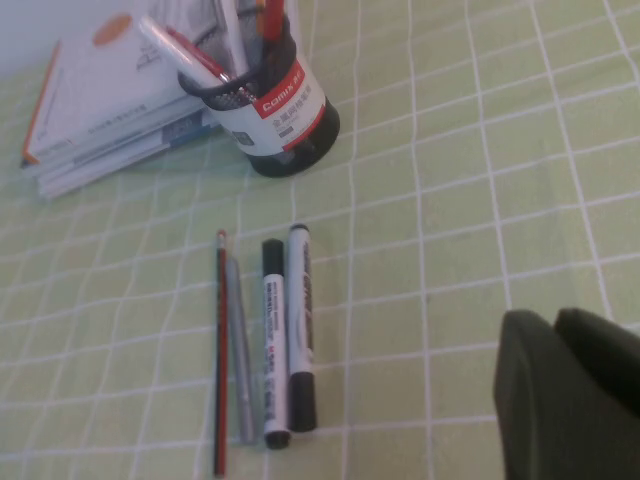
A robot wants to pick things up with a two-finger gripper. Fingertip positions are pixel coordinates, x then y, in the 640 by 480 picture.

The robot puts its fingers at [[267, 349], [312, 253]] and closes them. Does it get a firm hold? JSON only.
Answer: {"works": false, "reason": "too_narrow"}

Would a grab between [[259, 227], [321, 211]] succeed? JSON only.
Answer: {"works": false, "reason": "misses"}

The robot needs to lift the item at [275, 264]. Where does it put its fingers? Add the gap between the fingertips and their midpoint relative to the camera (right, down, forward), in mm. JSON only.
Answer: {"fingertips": [[256, 336], [327, 317]], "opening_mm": 52, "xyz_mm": [-14, 53, 395]}

